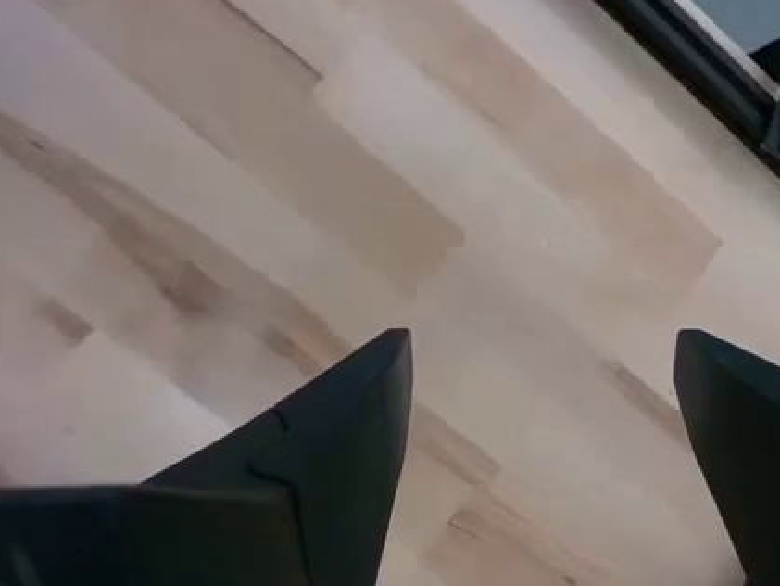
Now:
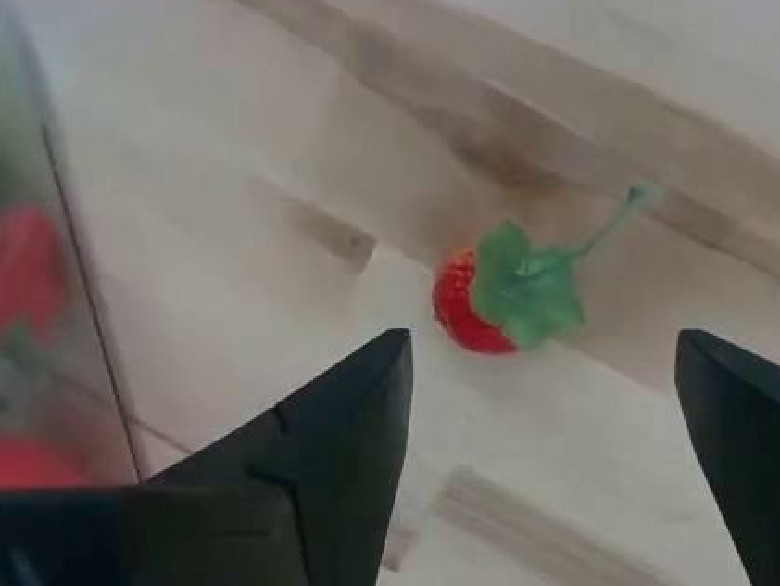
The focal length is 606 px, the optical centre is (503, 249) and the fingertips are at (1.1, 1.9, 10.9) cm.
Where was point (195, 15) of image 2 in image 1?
[17, 183]
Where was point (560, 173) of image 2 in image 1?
[214, 310]
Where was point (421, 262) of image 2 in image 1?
[122, 344]
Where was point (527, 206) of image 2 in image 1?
[190, 324]
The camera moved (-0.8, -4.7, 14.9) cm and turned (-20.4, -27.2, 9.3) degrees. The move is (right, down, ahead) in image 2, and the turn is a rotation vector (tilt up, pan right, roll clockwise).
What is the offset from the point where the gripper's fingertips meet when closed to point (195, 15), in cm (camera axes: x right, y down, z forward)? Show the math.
Match in image 1: (17, 183)
Lens distortion: small
Without the rotation = (17, 183) rotated by (20.4, 27.2, -9.3) degrees = (342, 35)
Parallax in x = 342 - 195 = 147 px
Pixels from centre = 342 - 503 = -161 px
Depth = (focal length * move right - pixels from centre * move ahead) / parallax = (606 * (-0.8) - (-161) * 14.9) / 147 = (-484.8 - (-2398.9)) / 147 = 1914.1 / 147 = 13.0 cm
Right of the camera = (x - centre x) * depth / focal length = (195 - 503) * 13.0 / 606 = -6.6 cm
Down from the camera = (y - centre y) * depth / focal length = (15 - 249) * 13.0 / 606 = -5.0 cm
From the fingertips = (right, down, depth) - fingertips = (-6.6, -5.0, 13.0) - (1.1, 1.9, 10.9) = (-7.7, -6.9, 2.1) cm
Is that point where the fingertips would close? no
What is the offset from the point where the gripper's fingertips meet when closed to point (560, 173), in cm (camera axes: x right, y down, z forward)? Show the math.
Match in image 1: (214, 310)
Lens distortion: small
Without the rotation = (214, 310) rotated by (20.4, 27.2, -9.3) degrees = (515, 112)
Parallax in y = 112 - 173 = -61 px
Pixels from centre = 112 - 249 = -137 px
Depth = (focal length * move down - pixels from centre * move ahead) / parallax = (606 * (-4.7) - (-137) * 14.9) / (-61) = (-2848.2 - (-2041.3)) / (-61) = -806.9 / (-61) = 13.2 cm
Right of the camera = (x - centre x) * depth / focal length = (560 - 503) * 13.2 / 606 = 1.2 cm
Down from the camera = (y - centre y) * depth / focal length = (173 - 249) * 13.2 / 606 = -1.7 cm
From the fingertips = (right, down, depth) - fingertips = (1.2, -1.7, 13.2) - (1.1, 1.9, 10.9) = (0.1, -3.6, 2.3) cm
Is that point where the fingertips would close? no
